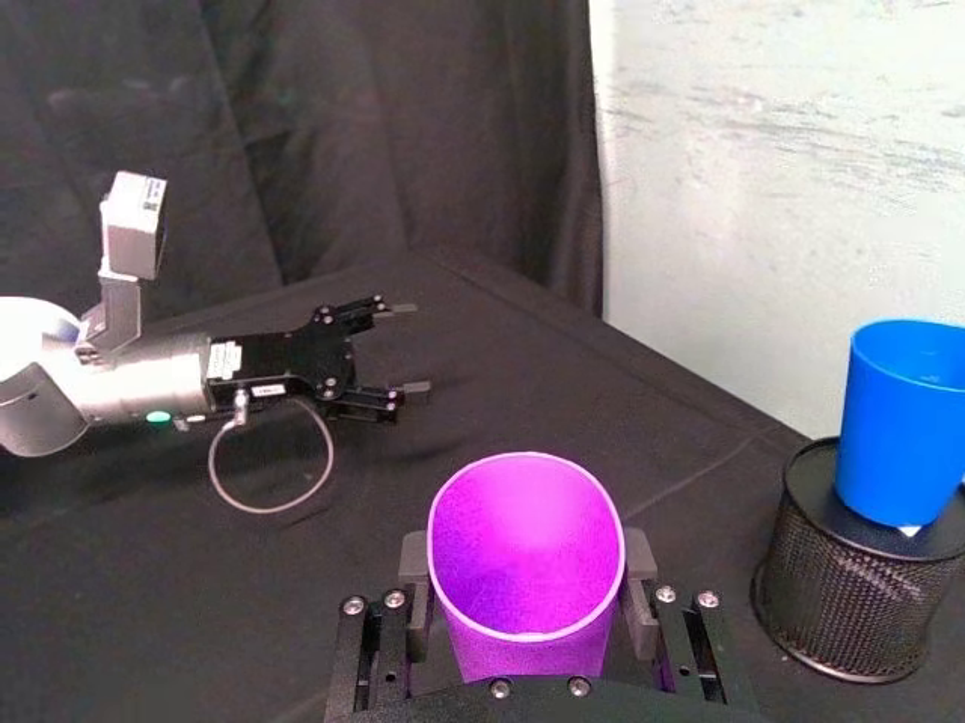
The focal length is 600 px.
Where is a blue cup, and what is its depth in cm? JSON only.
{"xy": [902, 430], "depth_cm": 24.4}
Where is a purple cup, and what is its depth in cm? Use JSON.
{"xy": [528, 553], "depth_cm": 18.0}
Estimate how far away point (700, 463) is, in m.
0.460
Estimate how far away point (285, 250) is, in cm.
82.6
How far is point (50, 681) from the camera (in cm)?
34.9
